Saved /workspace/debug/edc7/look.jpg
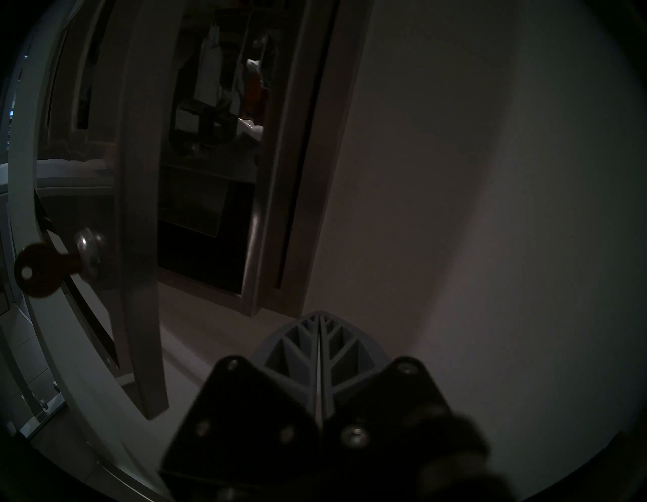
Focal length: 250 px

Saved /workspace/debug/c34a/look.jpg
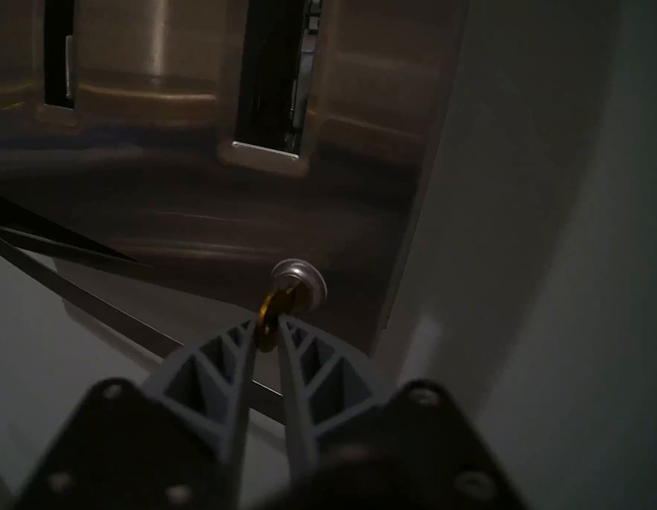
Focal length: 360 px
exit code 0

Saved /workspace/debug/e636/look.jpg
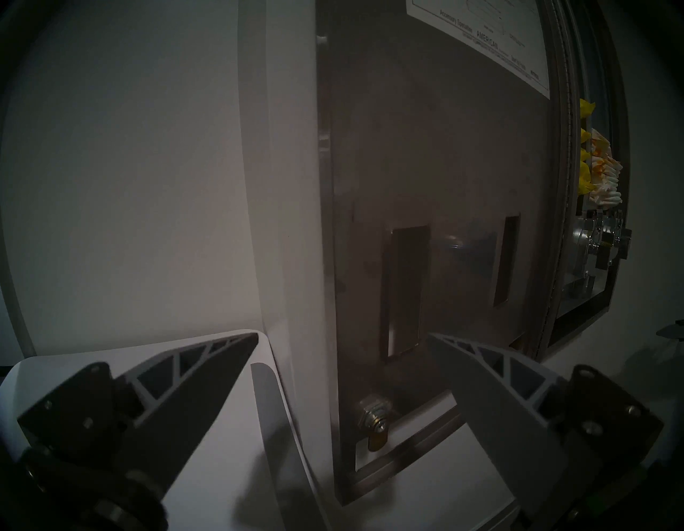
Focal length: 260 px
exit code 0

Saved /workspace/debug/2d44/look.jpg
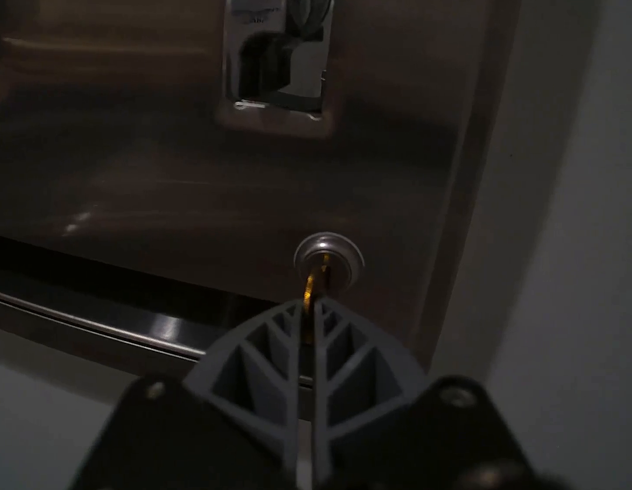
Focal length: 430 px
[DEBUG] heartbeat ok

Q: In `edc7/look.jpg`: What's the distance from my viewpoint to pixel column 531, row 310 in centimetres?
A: 18.4
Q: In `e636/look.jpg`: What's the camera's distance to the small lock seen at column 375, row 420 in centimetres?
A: 16.8
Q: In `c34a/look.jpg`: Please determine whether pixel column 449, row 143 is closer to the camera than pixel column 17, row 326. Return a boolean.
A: True
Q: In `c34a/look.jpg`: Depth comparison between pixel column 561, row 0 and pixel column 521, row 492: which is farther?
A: pixel column 521, row 492
